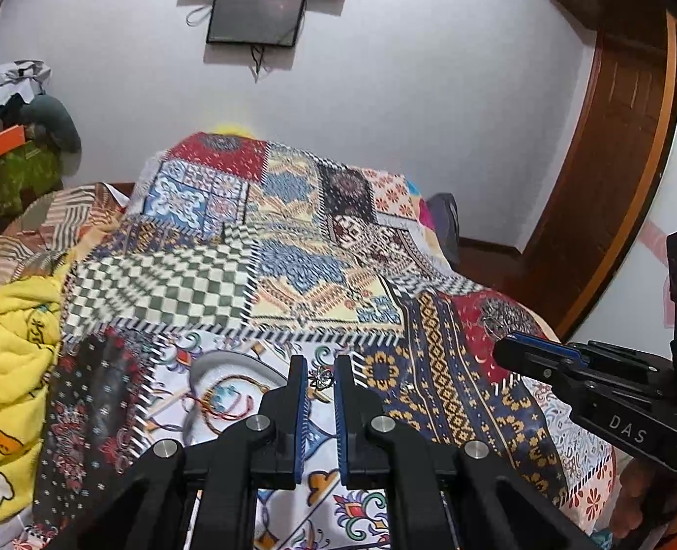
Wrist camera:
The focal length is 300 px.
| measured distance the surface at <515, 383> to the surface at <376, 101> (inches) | 57.1 |
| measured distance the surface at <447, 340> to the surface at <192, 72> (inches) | 58.3 |
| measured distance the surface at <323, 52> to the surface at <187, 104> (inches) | 26.8 |
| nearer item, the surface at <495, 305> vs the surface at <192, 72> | surface at <495, 305> |
